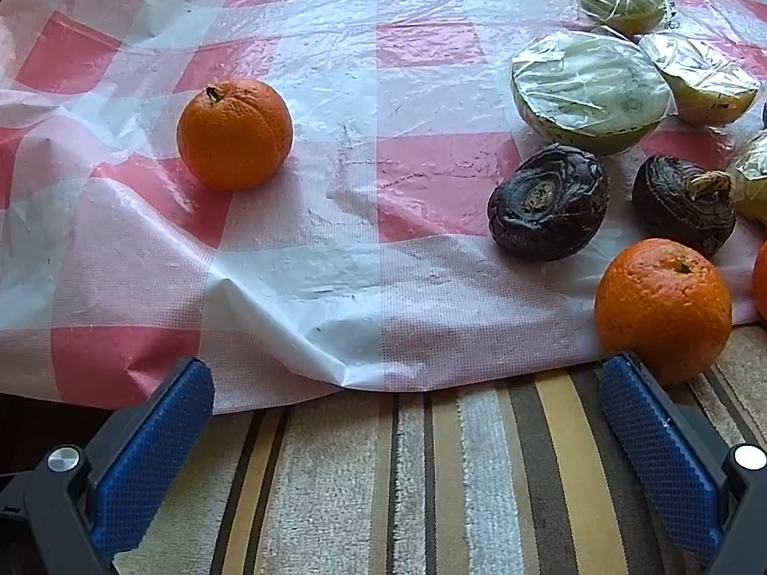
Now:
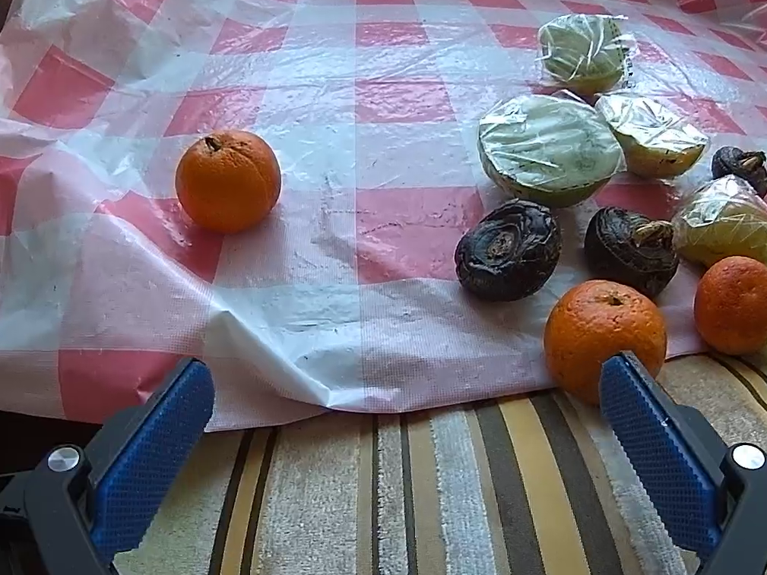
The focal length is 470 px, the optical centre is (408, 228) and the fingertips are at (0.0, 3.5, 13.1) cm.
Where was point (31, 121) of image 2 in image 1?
[34, 90]
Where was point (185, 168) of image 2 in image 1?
[186, 122]
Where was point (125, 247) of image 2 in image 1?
[120, 212]
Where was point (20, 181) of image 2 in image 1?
[18, 150]
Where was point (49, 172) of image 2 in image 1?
[46, 139]
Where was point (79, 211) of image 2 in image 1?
[74, 177]
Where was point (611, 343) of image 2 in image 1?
[678, 318]
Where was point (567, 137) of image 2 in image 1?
[609, 77]
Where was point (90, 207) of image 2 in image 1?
[86, 172]
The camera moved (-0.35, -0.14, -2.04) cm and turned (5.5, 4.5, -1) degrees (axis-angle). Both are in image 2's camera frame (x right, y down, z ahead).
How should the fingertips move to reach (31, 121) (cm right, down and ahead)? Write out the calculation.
In image 1: (34, 90)
Lens distortion: significant, but it mostly cancels in the depth
Without the rotation = (34, 90) rotated by (-5.5, -4.5, 1) degrees = (-18, 123)
Disparity in x = -18 - 31 = -49 px
Pixels from centre = -18 - 408 = -426 px
Depth = (focal length * move right - pixels from centre * move ahead) / disparity = (470 * (-0.35) - (-426) * (-2.04)) / (-49) = (-164.5 - 869.04) / (-49) = -1033.54 / (-49) = 21.1 cm
Right of the camera: about -22.9 cm
Down from the camera: about -6.5 cm
Offset = (right, down, depth) - fingertips = (-22.9, -6.5, 21.1) - (0.0, 3.5, 13.1) = (-22.9, -10.0, 8.0) cm
Between the fingers? no
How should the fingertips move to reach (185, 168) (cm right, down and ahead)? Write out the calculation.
In image 1: (186, 122)
Lens distortion: significant, but it mostly cancels in the depth
Without the rotation = (186, 122) rotated by (-5.5, -4.5, 1) degrees = (145, 161)
Disparity in x = 145 - 185 = -40 px
Pixels from centre = 145 - 408 = -263 px
Depth = (focal length * move right - pixels from centre * move ahead) / disparity = (470 * (-0.35) - (-263) * (-2.04)) / (-40) = (-164.5 - 536.52) / (-40) = -701.02 / (-40) = 17.5 cm
Right of the camera: about -9.1 cm
Down from the camera: about -2.5 cm
Offset = (right, down, depth) - fingertips = (-9.1, -2.5, 17.5) - (0.0, 3.5, 13.1) = (-9.1, -6.0, 4.4) cm
Between the fingers? no
